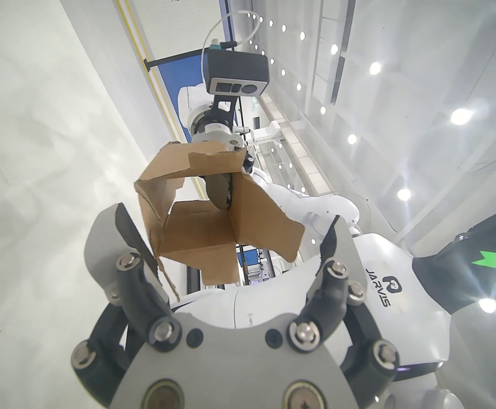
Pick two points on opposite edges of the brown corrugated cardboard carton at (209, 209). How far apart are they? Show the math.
True size ≈ 10.2 cm
Endpoints: (147, 232), (263, 190)
Apparent size = sqrt((263 - 147)^2 + (232 - 190)^2) = 123 px
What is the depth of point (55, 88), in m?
0.277
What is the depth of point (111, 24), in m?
1.626
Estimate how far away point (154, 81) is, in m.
2.460
